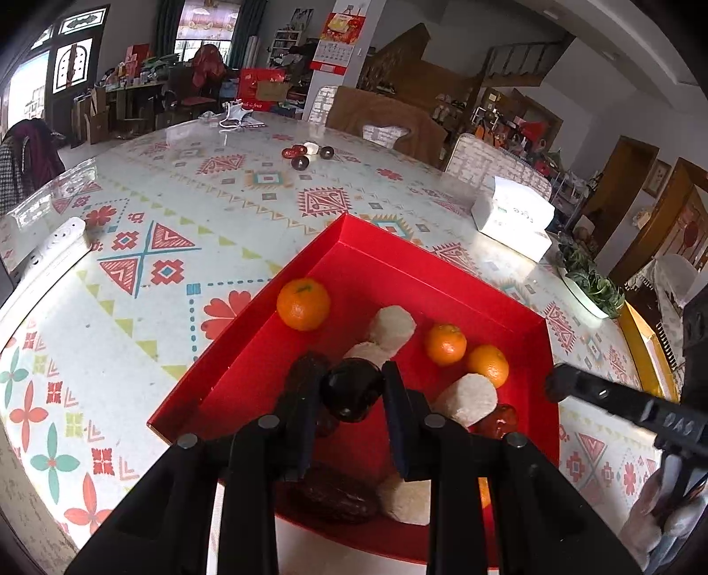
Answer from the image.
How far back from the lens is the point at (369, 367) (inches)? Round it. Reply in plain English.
Measured from the camera, the point at (369, 367) is 4 inches away.
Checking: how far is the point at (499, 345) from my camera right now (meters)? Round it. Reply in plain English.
From the viewpoint of this photo, the point at (499, 345) is 0.24 meters away.
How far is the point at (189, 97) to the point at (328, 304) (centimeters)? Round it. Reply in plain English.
The real-world distance between the point at (189, 97) and the point at (328, 304) is approximately 356 centimeters.
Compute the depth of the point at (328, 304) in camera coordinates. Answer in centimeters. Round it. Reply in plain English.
The estimated depth of the point at (328, 304) from the camera is 18 centimeters.
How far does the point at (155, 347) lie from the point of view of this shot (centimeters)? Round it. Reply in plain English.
From the viewpoint of this photo, the point at (155, 347) is 15 centimeters away.
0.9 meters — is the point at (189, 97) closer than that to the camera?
no
